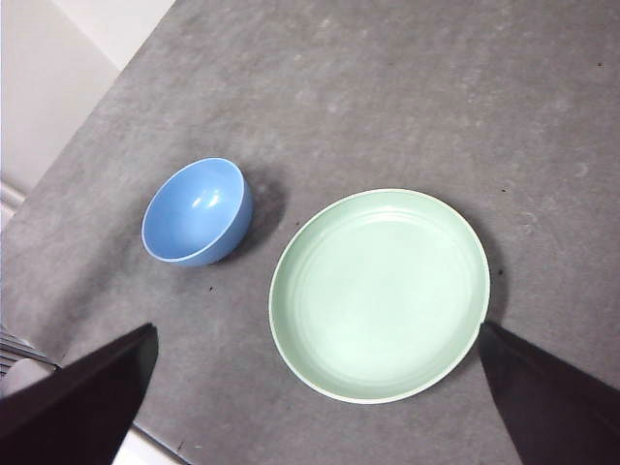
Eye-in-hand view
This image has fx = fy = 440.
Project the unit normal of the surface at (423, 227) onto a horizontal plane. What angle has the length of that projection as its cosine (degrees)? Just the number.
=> 64
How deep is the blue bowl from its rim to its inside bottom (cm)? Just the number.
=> 5.1
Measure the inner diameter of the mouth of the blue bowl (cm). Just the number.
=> 12.7
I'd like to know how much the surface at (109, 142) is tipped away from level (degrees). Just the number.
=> 0
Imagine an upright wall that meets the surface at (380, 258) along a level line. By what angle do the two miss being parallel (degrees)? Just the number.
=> 88
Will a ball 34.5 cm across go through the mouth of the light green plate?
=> Nope
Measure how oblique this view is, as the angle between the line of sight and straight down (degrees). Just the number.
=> 39
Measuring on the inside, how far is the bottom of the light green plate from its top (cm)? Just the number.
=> 2.1
